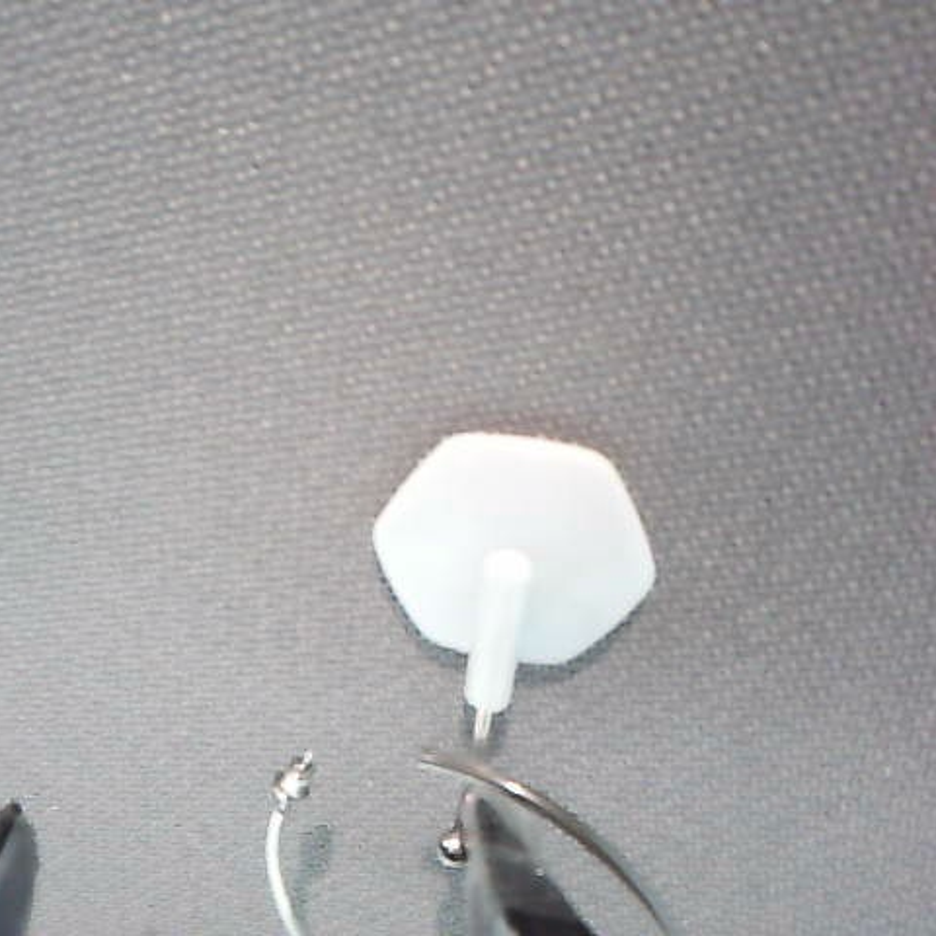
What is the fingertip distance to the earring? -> 1.6 inches
